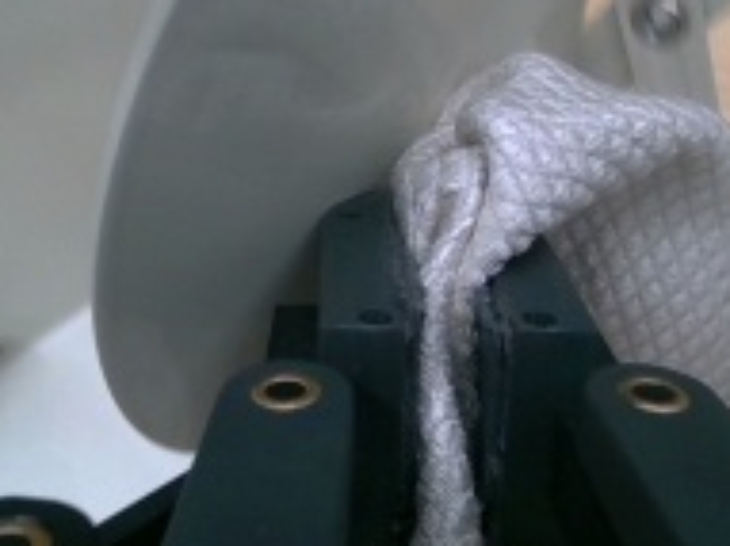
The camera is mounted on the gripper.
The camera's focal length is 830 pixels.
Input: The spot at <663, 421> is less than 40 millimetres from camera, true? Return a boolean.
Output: False
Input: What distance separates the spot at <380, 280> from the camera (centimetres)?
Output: It's about 8.6 centimetres away.
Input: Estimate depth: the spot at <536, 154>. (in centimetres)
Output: The depth is 9.5 centimetres.
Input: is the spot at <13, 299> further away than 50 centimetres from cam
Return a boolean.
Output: False
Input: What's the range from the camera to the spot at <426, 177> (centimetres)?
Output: The depth is 9.8 centimetres.
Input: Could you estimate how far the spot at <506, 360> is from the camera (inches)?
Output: It's about 3.1 inches away.
